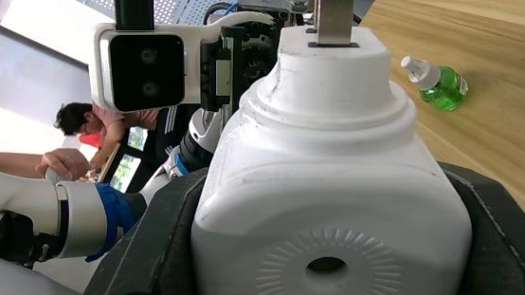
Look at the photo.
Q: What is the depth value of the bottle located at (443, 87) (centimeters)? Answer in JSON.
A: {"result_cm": 39.8}
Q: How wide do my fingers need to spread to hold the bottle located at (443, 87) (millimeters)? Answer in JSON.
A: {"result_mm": 38}
